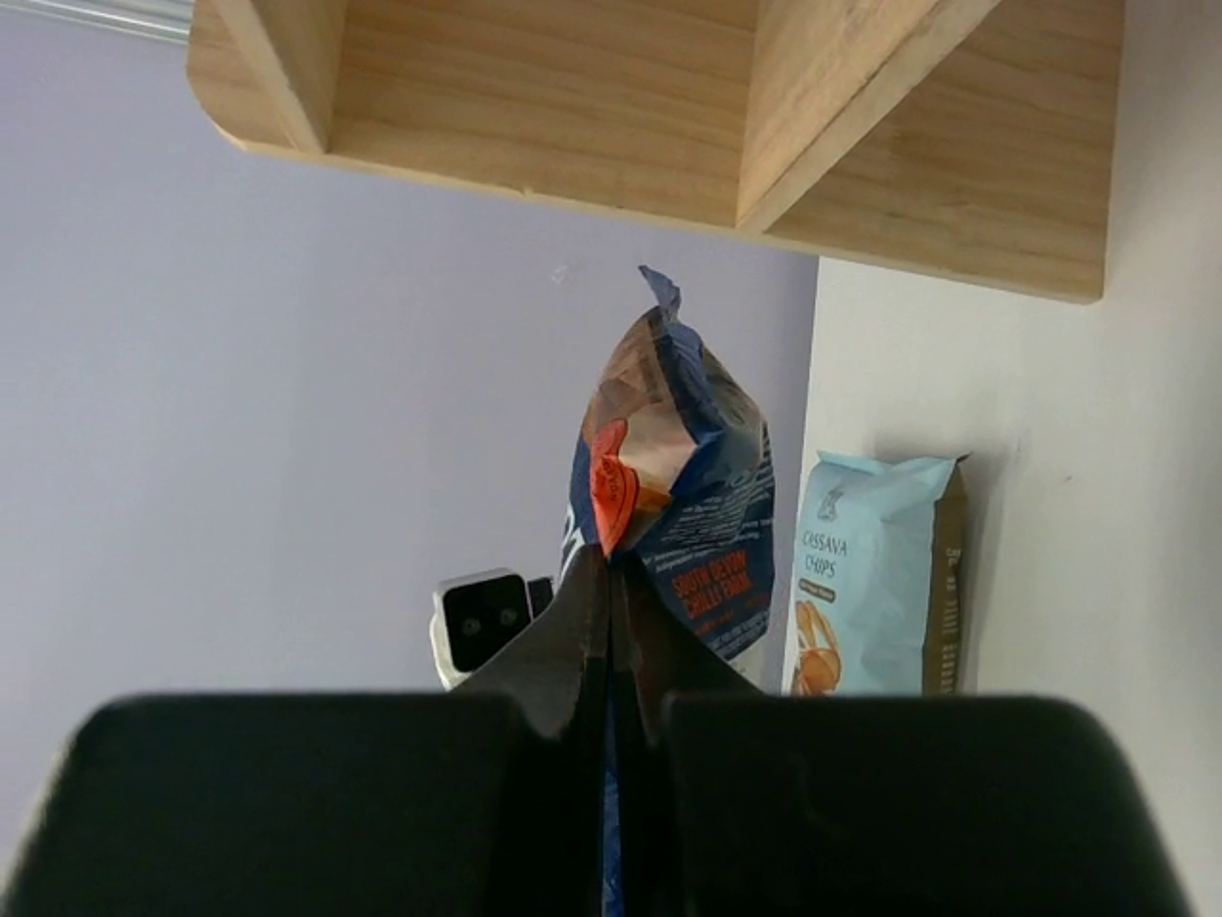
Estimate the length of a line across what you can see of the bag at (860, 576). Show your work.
True size ~ 12.3 cm
Edge pixels: (793, 573), (959, 581)
Apparent size = sqrt((959 - 793)**2 + (581 - 573)**2) = 166 px
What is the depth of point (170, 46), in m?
0.75
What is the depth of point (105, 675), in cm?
70.7
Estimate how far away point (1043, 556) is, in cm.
43.0
